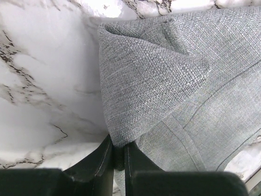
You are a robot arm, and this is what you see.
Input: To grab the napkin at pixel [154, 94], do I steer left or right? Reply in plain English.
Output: My answer: right.
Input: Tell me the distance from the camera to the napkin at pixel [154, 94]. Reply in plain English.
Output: Looks like 10.1 centimetres.
